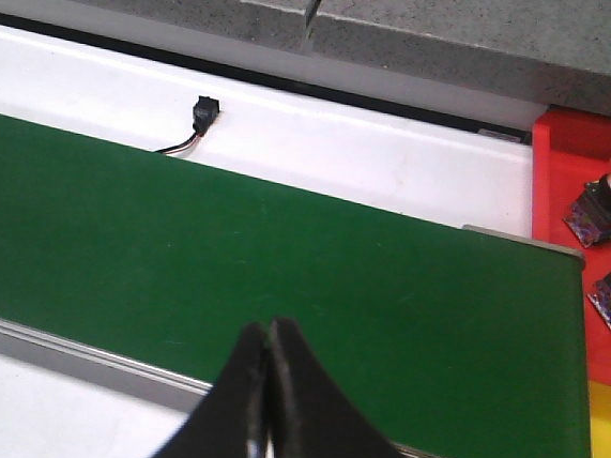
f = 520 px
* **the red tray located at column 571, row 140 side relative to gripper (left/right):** Right
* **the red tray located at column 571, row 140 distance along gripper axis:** 14 inches
